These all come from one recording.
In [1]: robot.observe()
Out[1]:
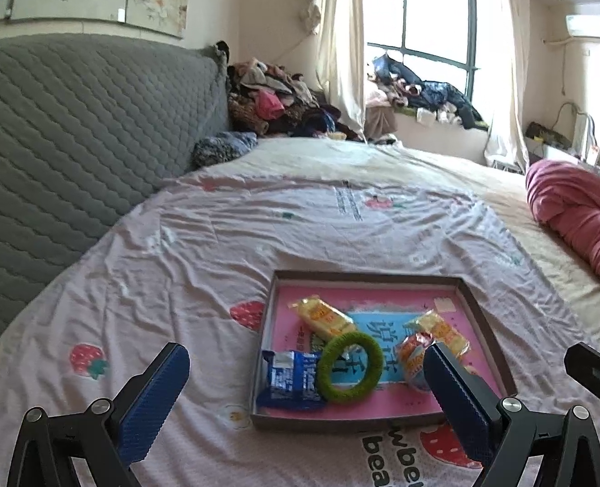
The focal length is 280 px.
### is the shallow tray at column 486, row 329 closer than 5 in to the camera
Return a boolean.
false

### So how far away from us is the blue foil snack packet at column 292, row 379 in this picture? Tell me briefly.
Roughly 10.3 in.

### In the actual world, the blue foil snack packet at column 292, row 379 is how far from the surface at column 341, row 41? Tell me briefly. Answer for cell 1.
~99.7 in

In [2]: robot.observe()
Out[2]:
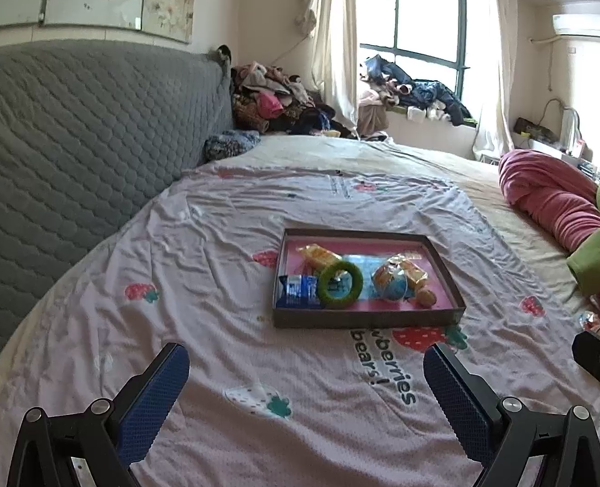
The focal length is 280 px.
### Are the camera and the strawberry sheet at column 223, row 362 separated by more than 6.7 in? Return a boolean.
true

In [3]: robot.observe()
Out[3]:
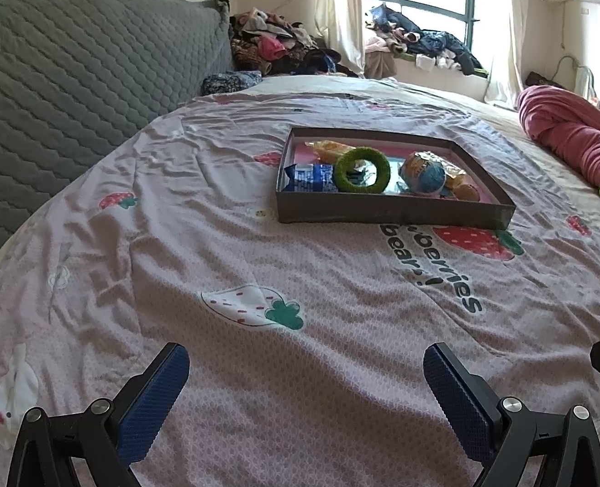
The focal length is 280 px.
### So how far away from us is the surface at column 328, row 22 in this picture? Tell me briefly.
74.4 in or so.

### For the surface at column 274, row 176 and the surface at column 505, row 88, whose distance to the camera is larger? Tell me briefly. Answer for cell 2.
the surface at column 505, row 88

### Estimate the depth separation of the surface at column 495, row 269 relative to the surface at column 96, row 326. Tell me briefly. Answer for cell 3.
1.7 in more distance.

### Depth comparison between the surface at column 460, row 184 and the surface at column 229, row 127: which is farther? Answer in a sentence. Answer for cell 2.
The surface at column 229, row 127 is the more distant one.

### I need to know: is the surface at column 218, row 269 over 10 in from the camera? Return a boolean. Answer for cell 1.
true

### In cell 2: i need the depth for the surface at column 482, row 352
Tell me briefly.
12.9 in or so.

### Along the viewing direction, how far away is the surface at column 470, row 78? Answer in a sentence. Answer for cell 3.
It's 84.1 in away.

